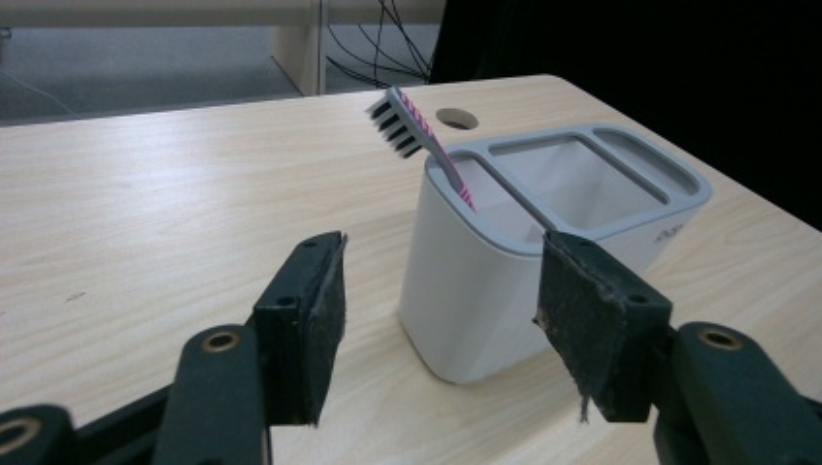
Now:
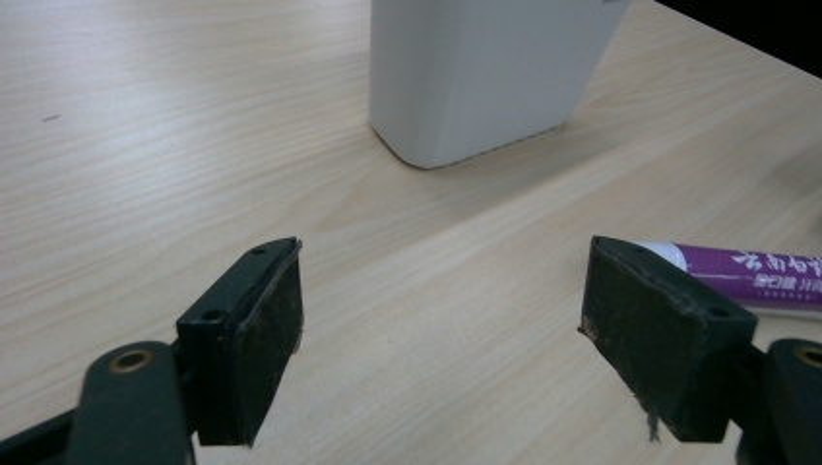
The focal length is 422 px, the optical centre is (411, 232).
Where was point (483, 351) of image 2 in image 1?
out of view
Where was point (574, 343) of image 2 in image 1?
out of view
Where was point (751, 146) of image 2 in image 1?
[802, 351]
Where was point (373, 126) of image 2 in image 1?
[403, 324]
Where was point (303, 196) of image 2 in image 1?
[323, 418]
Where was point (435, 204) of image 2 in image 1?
[464, 432]
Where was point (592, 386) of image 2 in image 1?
out of view
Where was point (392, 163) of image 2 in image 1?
[420, 371]
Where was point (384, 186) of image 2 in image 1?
[411, 405]
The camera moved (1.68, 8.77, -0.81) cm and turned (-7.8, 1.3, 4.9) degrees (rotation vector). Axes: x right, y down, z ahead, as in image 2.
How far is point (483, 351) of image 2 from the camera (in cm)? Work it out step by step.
Match in image 1: out of view, so can't triangulate
Depth by eye: about 18.6 cm
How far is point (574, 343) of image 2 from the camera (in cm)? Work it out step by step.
Match in image 1: out of view, so can't triangulate
Depth by eye: about 19.5 cm
